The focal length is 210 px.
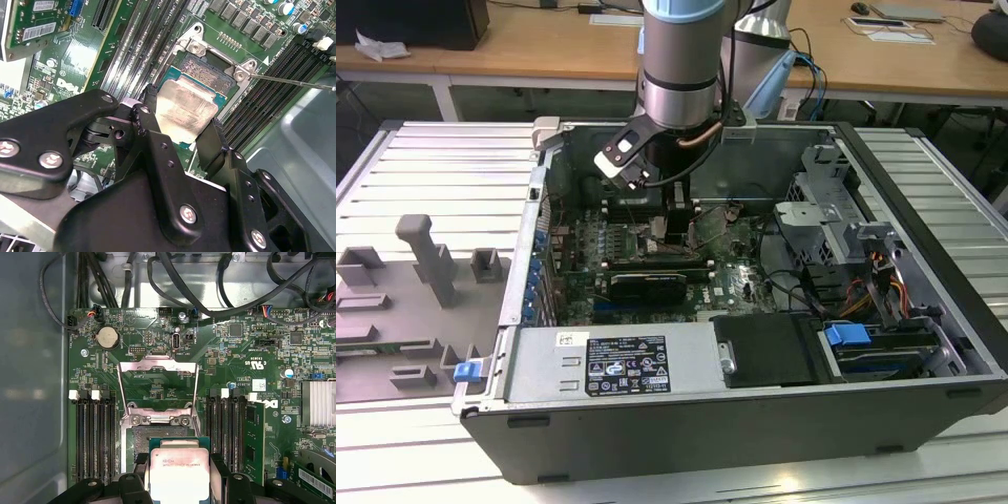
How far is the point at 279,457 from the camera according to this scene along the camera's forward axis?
0.198m

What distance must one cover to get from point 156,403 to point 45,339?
0.110 meters

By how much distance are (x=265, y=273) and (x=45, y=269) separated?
0.206 metres

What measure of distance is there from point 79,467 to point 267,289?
0.259m

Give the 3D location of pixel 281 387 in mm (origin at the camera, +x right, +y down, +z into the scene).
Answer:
(110, 7, 198)

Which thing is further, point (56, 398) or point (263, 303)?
point (263, 303)

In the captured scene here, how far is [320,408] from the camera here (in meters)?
0.185

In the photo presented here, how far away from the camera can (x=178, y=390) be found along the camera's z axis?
0.657 ft

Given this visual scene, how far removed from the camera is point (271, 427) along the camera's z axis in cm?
19.8

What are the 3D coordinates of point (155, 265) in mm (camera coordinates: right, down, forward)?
(-12, -119, 215)

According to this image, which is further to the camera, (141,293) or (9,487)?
(141,293)

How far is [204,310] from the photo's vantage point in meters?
0.178

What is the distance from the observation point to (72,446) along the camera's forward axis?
0.199 metres

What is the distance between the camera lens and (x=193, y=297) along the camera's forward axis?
16.3cm

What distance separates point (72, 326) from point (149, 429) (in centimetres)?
12.1

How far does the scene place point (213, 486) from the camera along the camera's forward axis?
0.444 feet

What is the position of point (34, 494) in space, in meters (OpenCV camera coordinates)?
(-0.101, 0.087, 0.158)

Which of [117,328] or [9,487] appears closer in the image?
[9,487]

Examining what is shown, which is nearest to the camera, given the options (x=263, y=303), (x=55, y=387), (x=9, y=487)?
(x=9, y=487)

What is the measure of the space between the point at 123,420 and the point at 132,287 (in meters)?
0.136

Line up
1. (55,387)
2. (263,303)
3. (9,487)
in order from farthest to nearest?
(263,303) → (55,387) → (9,487)

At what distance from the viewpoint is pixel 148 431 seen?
0.195 metres

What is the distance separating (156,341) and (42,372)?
0.102 metres
